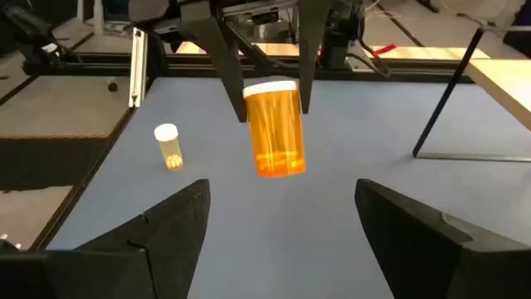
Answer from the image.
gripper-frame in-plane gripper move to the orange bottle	left by 2 millimeters / up by 2 millimeters
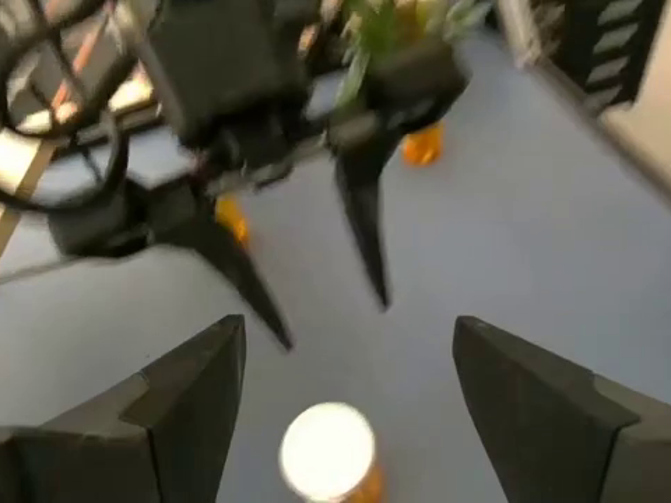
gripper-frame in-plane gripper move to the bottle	left by 2 millimeters / down by 108 millimeters
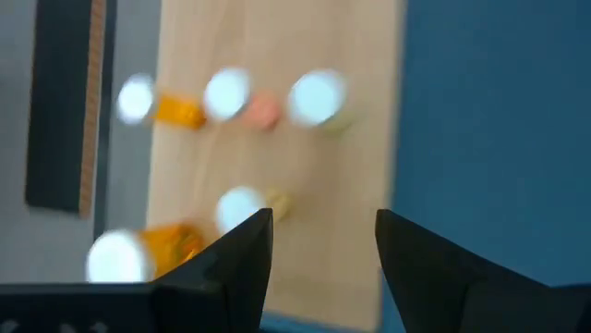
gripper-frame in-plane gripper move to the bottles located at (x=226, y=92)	left by 51 millimeters / up by 38 millimeters
